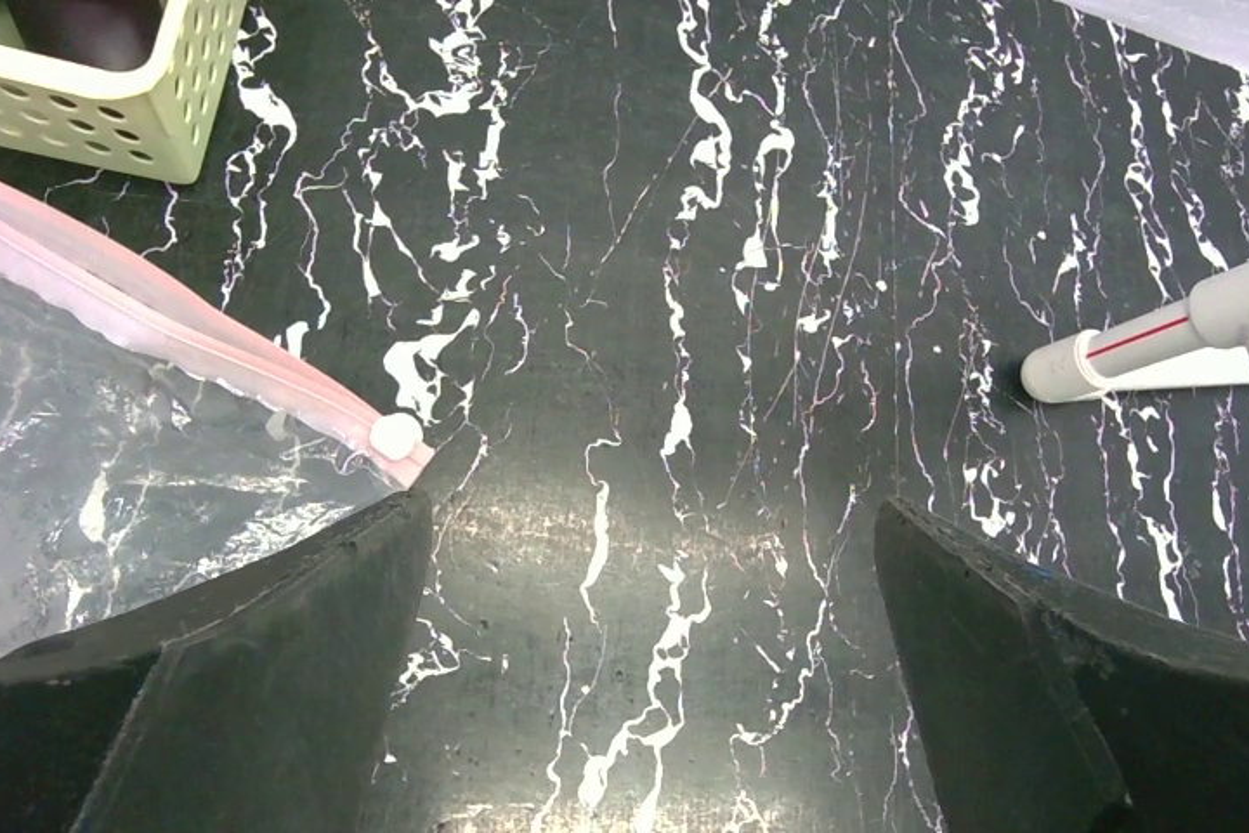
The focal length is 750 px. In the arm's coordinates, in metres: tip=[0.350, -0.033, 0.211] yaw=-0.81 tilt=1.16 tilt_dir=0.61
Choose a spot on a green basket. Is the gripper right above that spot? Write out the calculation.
Green basket: pixel (98, 104)
Going straight down, the gripper lands at: (507, 573)
Gap right in the picture: about -0.158 m
Gap up in the picture: about 0.150 m
Picture right, in the arm's axes = (cos(yaw), sin(yaw)) = (cos(-0.81), sin(-0.81)) = (0.689, -0.724)
Picture up, in the arm's axes = (-sin(yaw), cos(yaw)) = (0.724, 0.689)
Move = gap right * picture right + gap up * picture up = -0.158 * (0.689, -0.724) + 0.150 * (0.724, 0.689) = (0.000, 0.218) m
Goal = tip + move = (0.350, -0.033) + (0.000, 0.218) = (0.350, 0.185) m
Length of the move = sqrt(0.000^2 + 0.218^2) = 0.218 m
Lined up (within 0.02 m)? 0.218 >= 0.02, so no
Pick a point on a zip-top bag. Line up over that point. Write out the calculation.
Zip-top bag: pixel (98, 452)
Going straight down, the gripper lands at: (507, 573)
Gap right in the picture: about -0.160 m
Gap up in the picture: about 0.042 m
Picture right, in the arm's axes = (cos(yaw), sin(yaw)) = (cos(-0.81), sin(-0.81)) = (0.689, -0.724)
Picture up, in the arm's axes = (-sin(yaw), cos(yaw)) = (0.724, 0.689)
Move = gap right * picture right + gap up * picture up = -0.160 * (0.689, -0.724) + 0.042 * (0.724, 0.689) = (-0.080, 0.145) m
Goal = tip + move = (0.350, -0.033) + (-0.080, 0.145) = (0.270, 0.112) m
Length of the move = sqrt((-0.080)^2 + 0.145^2) = 0.166 m
Already lined up (within 0.02 m)? 0.166 >= 0.02, so no
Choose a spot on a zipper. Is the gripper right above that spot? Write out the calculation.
Zipper: pixel (167, 330)
Going straight down, the gripper lands at: (507, 573)
Gap right in the picture: about -0.120 m
Gap up in the picture: about 0.066 m
Picture right, in the arm's axes = (cos(yaw), sin(yaw)) = (cos(-0.81), sin(-0.81)) = (0.689, -0.724)
Picture up, in the arm's axes = (-sin(yaw), cos(yaw)) = (0.724, 0.689)
Move = gap right * picture right + gap up * picture up = -0.120 * (0.689, -0.724) + 0.066 * (0.724, 0.689) = (-0.035, 0.132) m
Goal = tip + move = (0.350, -0.033) + (-0.035, 0.132) = (0.315, 0.099) m
Length of the move = sqrt((-0.035)^2 + 0.132^2) = 0.137 m
Lined up (within 0.02 m)? 0.137 >= 0.02, so no
